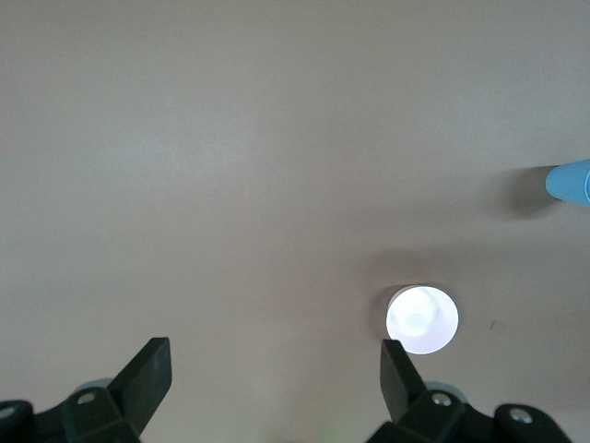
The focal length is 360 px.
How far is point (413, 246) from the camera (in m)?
0.62
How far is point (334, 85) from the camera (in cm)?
57.9
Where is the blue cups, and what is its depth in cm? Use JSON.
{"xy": [571, 183], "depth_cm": 52.1}
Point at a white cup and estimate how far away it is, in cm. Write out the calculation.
Location: (421, 320)
Edges: (386, 320), (458, 320)
Size in the image = 458 - 386 = 72 px
True size ≈ 12.0 cm
Distance from the camera = focal length · true size / size in the image = 360 · 12.0 / 72 = 60.0 cm
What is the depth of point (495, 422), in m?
0.10
